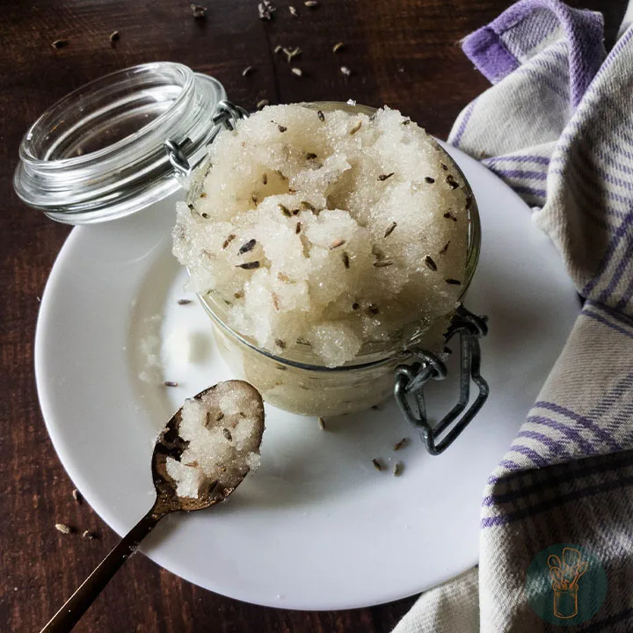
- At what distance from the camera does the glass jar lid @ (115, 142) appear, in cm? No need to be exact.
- Close to 34 cm.
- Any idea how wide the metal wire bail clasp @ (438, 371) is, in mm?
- That'd be about 26 mm.
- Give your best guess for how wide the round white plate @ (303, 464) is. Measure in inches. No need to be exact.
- Best guess: 6 in.
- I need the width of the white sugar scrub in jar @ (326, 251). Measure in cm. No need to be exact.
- My estimate is 8 cm.
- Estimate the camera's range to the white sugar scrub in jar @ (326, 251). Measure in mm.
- Around 239 mm.
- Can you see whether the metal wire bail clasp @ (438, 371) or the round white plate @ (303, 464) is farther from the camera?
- I'd go with the round white plate.
